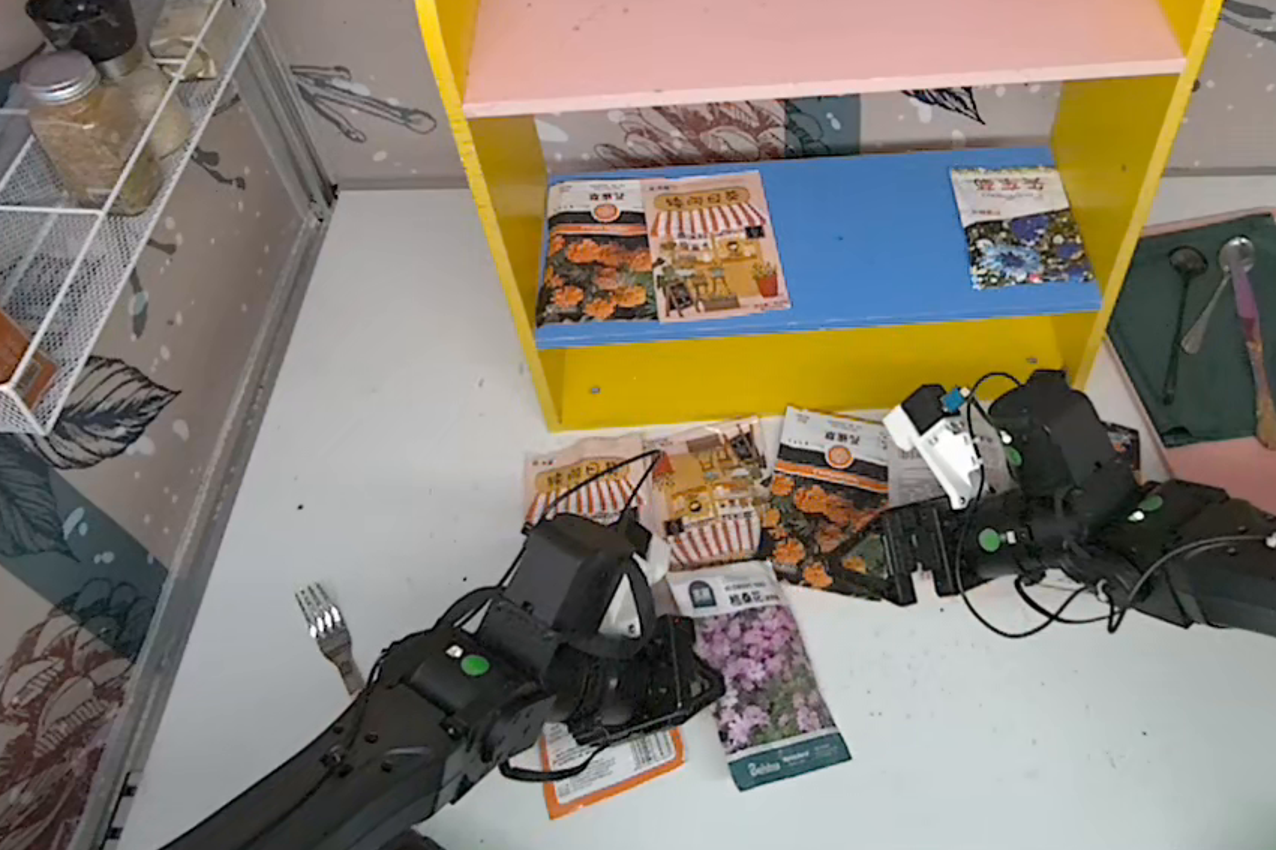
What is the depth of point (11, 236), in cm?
75.3
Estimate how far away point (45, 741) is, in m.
0.829
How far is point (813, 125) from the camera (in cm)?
124.0
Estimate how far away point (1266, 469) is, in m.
0.992
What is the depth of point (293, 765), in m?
0.527
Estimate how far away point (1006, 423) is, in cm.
71.1
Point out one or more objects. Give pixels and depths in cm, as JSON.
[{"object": "blue flower seed bag", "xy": [1023, 228], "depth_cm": 99.6}, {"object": "lower marigold seed bag", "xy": [599, 239], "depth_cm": 99.0}, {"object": "black lid spice jar", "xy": [92, 15], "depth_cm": 73.9}, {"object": "silver spoon", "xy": [1237, 254], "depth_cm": 113.7}, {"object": "tan spice jar", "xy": [83, 120], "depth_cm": 72.2}, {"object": "dark green cloth", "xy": [1212, 327], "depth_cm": 109.7}]
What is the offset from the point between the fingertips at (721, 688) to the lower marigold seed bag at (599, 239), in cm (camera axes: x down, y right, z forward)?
-34.2, -12.1, 17.3
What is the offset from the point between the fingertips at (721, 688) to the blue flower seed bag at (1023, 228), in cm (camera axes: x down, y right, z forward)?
-35.2, 26.5, 17.9
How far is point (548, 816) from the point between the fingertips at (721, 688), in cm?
16.0
